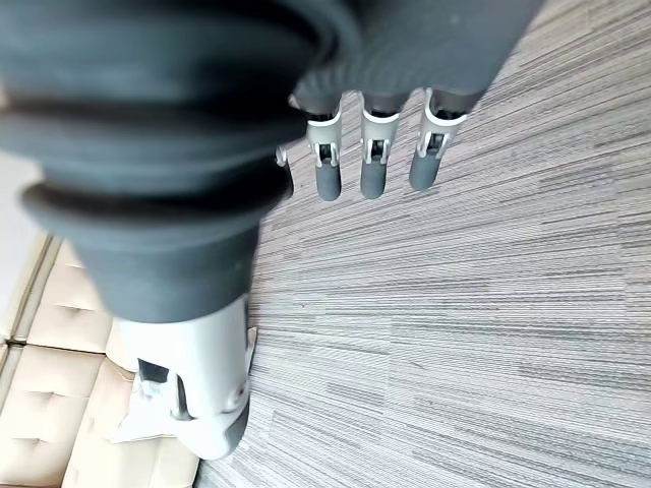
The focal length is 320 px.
Looking at this photo, is pixel 107,426 or pixel 476,240 farther from where the picture was taken? -> pixel 107,426
Of pixel 54,57 and pixel 105,431, which one is farther from the camera? -> Pixel 105,431 is the more distant one.
From where this photo was taken, how far away is pixel 440,364? Round it. -> Approximately 28 inches.
What's the z-distance of pixel 165,436 from the camera? Round it. -> Approximately 46 inches.
Is pixel 611,383 more than 10 inches from where the picture was taken? (Y/N) -> Y
